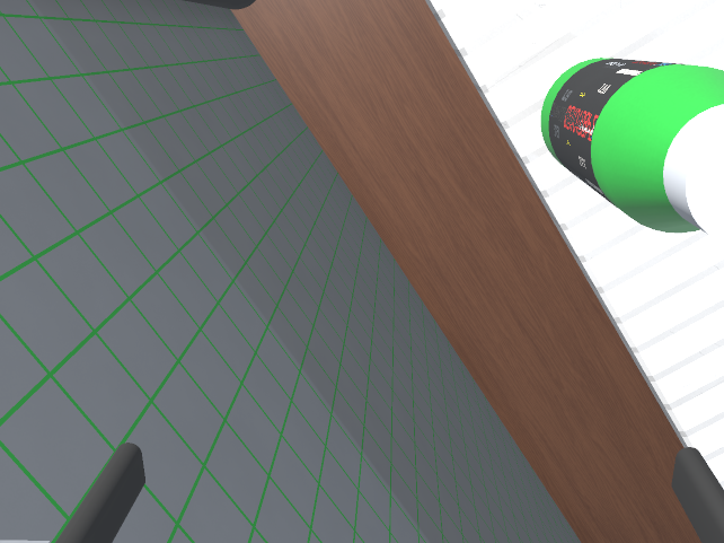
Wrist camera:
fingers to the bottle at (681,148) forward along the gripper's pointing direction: 4 cm
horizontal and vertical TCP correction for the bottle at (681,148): 6 cm to the right / 6 cm up
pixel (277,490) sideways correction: 7 cm to the left
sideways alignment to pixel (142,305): 14 cm to the left
